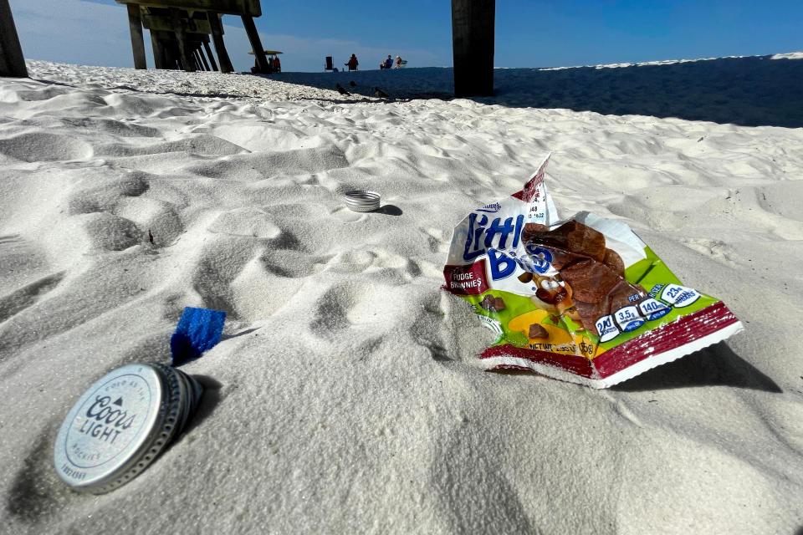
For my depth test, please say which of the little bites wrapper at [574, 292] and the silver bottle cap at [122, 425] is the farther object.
I'd go with the little bites wrapper.
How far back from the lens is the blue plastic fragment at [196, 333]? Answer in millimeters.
Looks like 183 millimeters.
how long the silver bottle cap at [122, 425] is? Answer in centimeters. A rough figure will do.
4 centimeters or so.
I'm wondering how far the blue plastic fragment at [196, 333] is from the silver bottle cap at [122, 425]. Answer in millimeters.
About 50 millimeters, straight-line.
